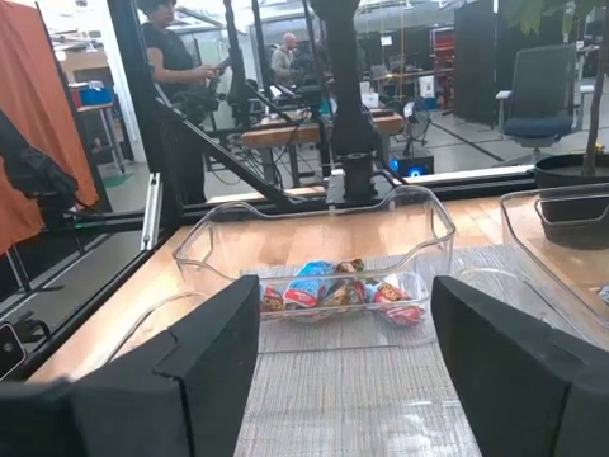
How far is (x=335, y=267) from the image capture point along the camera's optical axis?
476 mm

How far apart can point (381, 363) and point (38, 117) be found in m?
3.539

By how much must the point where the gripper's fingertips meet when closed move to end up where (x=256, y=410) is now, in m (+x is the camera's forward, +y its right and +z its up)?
(0.214, -0.051, -0.127)

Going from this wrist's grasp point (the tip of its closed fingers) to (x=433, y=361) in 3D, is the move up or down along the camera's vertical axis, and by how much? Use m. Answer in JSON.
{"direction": "down", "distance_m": 0.098}

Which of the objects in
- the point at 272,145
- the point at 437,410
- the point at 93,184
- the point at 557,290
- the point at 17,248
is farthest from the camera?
the point at 93,184

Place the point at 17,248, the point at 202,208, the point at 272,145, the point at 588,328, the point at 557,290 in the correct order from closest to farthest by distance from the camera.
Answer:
the point at 588,328 < the point at 557,290 < the point at 202,208 < the point at 272,145 < the point at 17,248

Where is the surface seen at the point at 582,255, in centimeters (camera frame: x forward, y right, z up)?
(49.6, 34.9, -3.4)

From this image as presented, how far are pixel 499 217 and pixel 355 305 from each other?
362 mm

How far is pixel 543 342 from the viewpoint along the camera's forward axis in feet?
0.222

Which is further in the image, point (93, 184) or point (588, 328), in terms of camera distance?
point (93, 184)

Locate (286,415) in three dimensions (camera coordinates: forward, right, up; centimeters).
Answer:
(31.4, -1.4, -14.6)

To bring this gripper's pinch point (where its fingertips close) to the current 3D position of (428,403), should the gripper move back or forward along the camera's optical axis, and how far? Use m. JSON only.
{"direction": "forward", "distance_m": 0.200}

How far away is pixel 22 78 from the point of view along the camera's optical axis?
2934 mm

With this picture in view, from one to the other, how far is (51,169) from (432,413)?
0.828 metres

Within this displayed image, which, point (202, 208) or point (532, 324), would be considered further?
point (202, 208)

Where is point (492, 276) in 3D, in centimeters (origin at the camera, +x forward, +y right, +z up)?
(47.5, 22.4, -5.7)

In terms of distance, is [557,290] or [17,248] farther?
[17,248]

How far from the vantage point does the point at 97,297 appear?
1.801 feet

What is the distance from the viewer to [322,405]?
12.56 inches

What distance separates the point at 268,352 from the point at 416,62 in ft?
13.518

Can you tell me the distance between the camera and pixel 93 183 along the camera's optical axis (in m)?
3.622

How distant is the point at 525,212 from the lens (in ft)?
2.134

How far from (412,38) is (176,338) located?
435.1cm

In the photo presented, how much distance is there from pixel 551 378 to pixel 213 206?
0.828 meters

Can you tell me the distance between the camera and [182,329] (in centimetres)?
7.1

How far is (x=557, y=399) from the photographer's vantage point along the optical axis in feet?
0.196

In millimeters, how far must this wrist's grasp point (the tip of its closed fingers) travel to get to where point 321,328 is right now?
318
